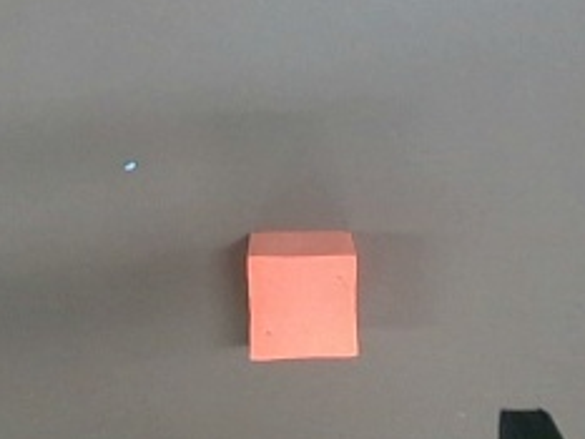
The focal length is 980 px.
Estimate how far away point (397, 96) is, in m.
0.60
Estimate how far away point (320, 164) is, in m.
0.60
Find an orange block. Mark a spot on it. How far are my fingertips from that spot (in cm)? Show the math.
Where the fingertips would meet: pixel (213, 430), depth ≈ 16.4 cm
Orange block: pixel (302, 297), depth ≈ 54.7 cm
Ahead = object depth - fingertip depth = 54.7 - 16.4 = 38.3 cm
Right of the fingertips ≈ 2.5 cm
Down from the fingertips ≈ 6.5 cm
Straight-line distance = √(ahead² + right² + down²) = √(38.3² + 2.5² + 6.5²) = 38.9 cm
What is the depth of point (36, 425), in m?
0.62
